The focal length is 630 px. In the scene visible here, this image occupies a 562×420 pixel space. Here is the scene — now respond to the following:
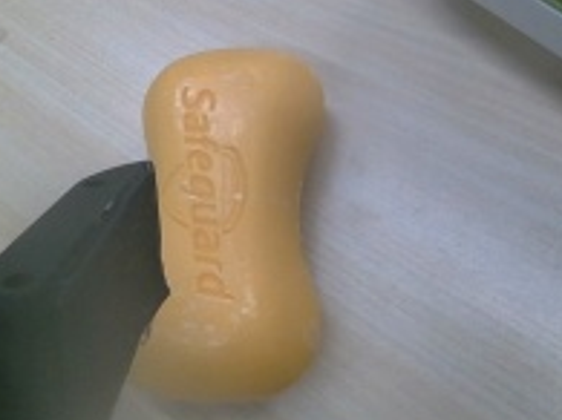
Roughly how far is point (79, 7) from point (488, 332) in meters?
0.173

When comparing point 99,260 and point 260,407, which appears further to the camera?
point 260,407

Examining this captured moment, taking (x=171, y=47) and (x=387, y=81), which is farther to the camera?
(x=171, y=47)

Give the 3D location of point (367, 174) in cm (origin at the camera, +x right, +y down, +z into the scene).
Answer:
(2.5, -1.1, 17.9)

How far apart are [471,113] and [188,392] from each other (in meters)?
0.107

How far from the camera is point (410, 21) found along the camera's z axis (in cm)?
19.2

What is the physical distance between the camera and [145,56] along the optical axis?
0.209 m

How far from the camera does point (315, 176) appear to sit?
0.183 m

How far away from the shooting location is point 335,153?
0.183 meters

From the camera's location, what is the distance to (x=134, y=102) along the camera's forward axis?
204 millimetres

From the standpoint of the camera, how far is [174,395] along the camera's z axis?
0.152 m

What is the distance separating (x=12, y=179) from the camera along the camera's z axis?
0.204 metres

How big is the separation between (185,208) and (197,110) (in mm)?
26

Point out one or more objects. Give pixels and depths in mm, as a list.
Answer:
- orange Safeguard soap bar [234,231]: 150 mm

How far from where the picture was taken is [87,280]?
2.92 inches

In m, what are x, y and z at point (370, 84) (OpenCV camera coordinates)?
(0.027, -0.038, 0.188)

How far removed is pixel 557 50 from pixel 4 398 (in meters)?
0.155

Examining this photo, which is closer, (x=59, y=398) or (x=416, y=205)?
(x=59, y=398)
